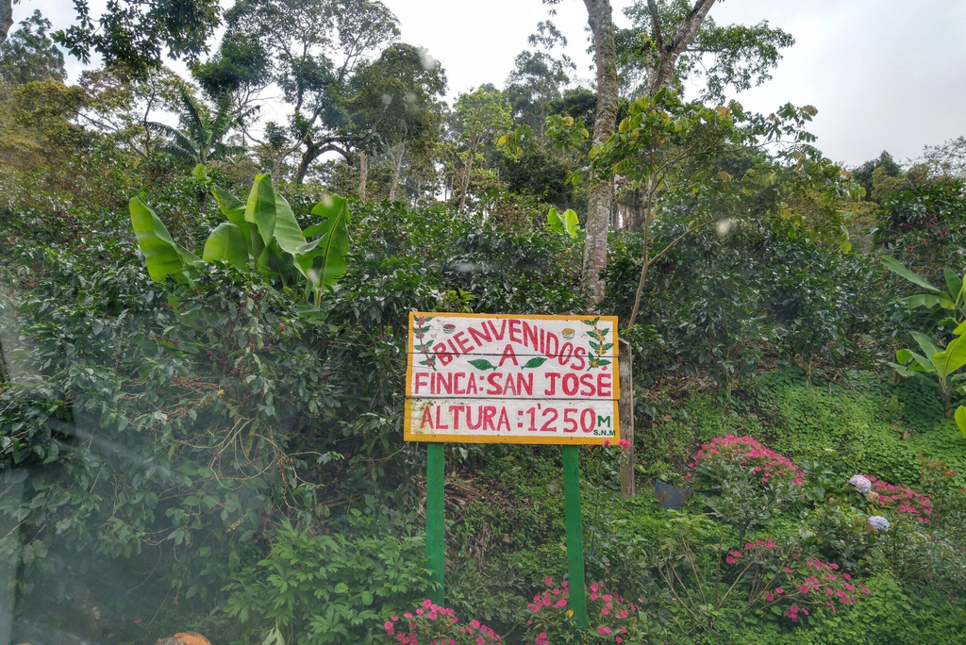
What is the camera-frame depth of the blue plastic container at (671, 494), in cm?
486.3
